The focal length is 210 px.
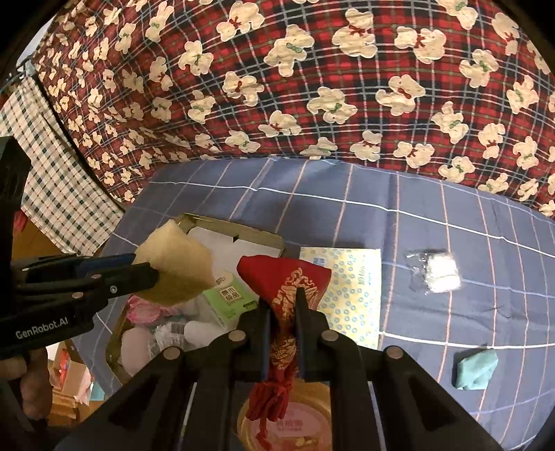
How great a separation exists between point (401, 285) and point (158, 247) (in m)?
0.27

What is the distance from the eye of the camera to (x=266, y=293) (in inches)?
4.04

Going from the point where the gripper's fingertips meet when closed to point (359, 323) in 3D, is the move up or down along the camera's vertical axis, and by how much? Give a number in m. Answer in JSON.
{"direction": "down", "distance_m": 0.042}

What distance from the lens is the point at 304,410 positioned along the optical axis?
144 millimetres

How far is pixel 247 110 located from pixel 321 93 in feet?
0.44

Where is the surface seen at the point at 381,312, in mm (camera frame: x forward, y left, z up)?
(223, -121, -87)

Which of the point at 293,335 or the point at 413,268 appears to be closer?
the point at 293,335

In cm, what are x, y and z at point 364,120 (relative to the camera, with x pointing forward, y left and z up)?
(28.1, -13.5, 18.8)

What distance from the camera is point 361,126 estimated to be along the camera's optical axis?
29.3 cm

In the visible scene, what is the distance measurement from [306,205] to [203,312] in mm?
226

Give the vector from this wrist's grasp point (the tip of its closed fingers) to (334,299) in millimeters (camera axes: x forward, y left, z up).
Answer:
(66, -51, -22)

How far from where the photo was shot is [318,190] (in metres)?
0.35

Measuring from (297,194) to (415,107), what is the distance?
248 millimetres

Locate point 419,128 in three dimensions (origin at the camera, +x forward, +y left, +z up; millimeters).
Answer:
(254, -223, 177)

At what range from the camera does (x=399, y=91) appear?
0.21m

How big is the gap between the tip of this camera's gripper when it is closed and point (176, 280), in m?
0.08

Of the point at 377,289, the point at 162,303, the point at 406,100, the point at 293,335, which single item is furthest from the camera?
the point at 406,100

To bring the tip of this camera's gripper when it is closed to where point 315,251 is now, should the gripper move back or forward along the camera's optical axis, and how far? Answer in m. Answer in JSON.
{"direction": "forward", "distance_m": 0.103}

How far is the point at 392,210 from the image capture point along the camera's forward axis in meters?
0.30

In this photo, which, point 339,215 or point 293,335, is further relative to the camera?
point 339,215

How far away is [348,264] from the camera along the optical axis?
0.693ft

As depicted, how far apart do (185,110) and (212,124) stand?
0.07m

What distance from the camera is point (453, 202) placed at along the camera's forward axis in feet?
0.91

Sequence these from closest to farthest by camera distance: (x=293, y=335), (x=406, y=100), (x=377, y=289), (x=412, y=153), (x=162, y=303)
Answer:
(x=293, y=335) < (x=162, y=303) < (x=377, y=289) < (x=406, y=100) < (x=412, y=153)

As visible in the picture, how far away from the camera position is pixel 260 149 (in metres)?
0.41

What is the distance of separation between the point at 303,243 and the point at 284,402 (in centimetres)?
22.3
